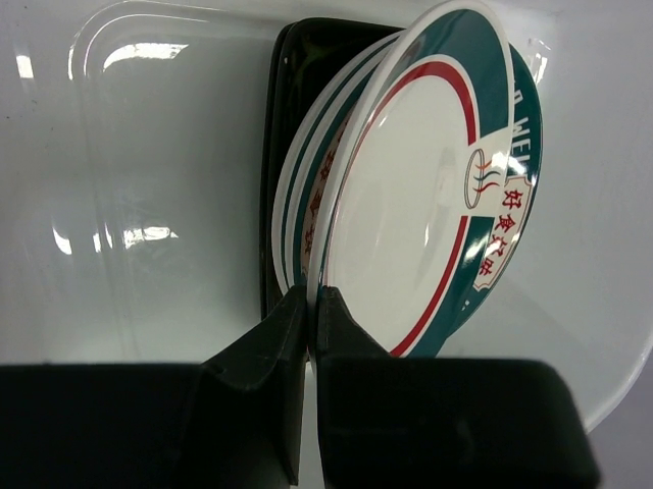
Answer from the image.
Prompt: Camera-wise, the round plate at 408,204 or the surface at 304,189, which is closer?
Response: Pretty sure it's the surface at 304,189.

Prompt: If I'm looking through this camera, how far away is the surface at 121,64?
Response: It's about 15.9 centimeters away.

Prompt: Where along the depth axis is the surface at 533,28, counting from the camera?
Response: The surface at 533,28 sits about 28.2 centimeters away.

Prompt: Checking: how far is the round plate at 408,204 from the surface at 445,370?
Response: Close to 19.4 centimeters.

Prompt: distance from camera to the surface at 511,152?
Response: I'd say 25.2 centimeters.

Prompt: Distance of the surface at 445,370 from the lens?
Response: Close to 3.4 centimeters.

